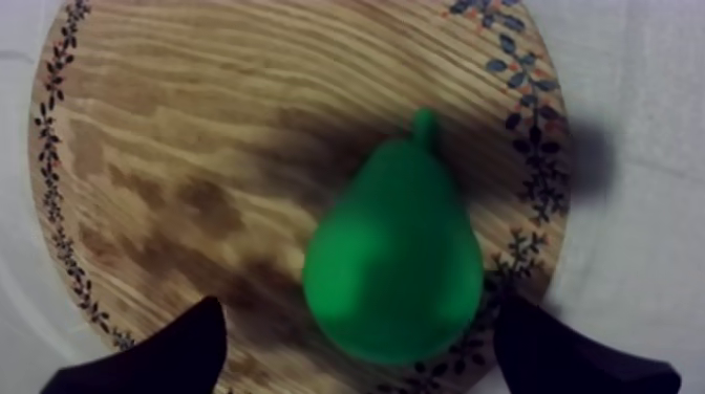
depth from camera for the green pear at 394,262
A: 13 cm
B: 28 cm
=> A: 13 cm
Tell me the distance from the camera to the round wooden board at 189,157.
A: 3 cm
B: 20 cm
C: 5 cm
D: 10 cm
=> B: 20 cm
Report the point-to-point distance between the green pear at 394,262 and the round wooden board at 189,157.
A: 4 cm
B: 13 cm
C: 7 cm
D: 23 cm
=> B: 13 cm
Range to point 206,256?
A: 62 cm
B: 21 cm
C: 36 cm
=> B: 21 cm
